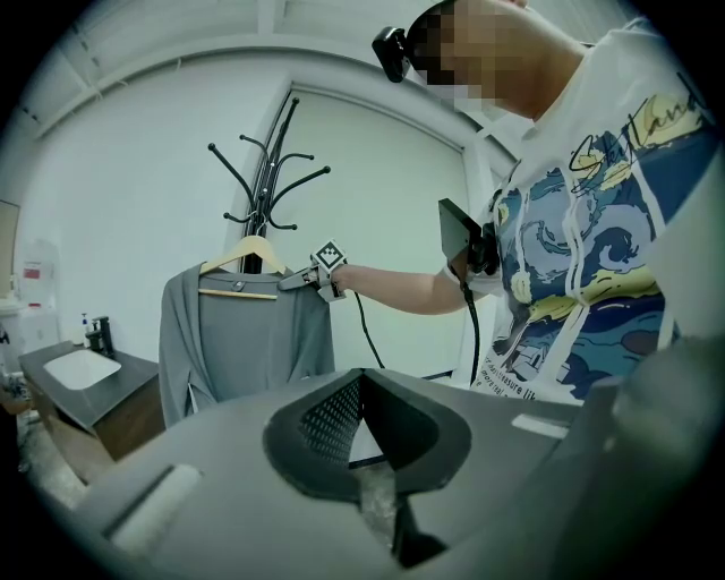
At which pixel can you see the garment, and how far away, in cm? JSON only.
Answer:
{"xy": [244, 341], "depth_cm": 37.3}

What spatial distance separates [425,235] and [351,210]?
1.676 ft

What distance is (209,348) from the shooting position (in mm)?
334

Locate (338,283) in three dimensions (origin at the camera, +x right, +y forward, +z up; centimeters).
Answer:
(-6.8, 45.8, 1.0)

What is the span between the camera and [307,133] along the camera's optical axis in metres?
0.817

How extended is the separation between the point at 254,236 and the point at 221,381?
40.0cm

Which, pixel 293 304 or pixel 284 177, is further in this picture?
pixel 284 177

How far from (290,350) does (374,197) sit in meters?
0.932

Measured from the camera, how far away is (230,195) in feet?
2.242

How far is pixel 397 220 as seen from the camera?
100.9 cm

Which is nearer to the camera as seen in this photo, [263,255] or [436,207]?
[263,255]

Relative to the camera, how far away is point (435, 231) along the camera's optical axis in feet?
3.612

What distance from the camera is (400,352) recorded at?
1.027 m

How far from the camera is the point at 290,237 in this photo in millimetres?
826

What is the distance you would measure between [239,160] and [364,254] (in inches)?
35.58

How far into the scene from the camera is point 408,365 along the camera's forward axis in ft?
3.446

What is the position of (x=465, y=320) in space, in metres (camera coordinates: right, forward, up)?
(0.784, 1.194, -0.253)

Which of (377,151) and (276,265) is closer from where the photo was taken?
(276,265)
